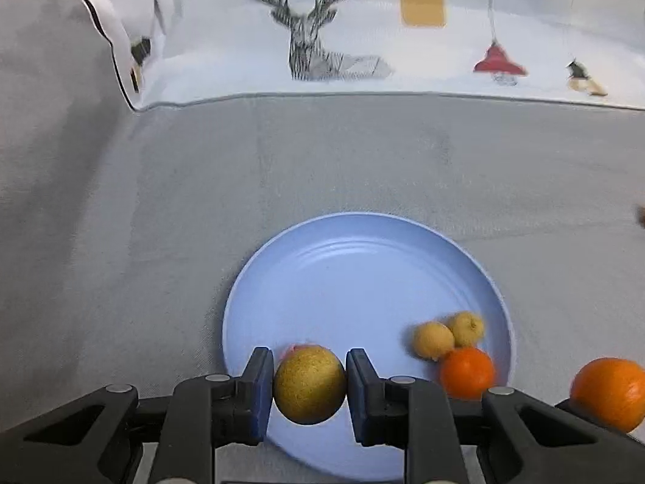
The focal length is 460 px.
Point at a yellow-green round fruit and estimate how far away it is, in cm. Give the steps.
Position in the image: (310, 380)
Edge pixels: (310, 345), (310, 424)
Apparent span = 424 − 345 = 79 px
Actual span ≈ 2.4 cm
Depth = focal length × actual span ÷ apparent span = 460 × 2.4 ÷ 79 = 14.0 cm
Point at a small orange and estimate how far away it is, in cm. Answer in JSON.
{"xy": [614, 388], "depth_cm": 15.3}
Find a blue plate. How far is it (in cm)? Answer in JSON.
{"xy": [340, 283], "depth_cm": 33.9}
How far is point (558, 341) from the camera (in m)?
0.321
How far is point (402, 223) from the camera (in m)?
0.354
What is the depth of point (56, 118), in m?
0.297
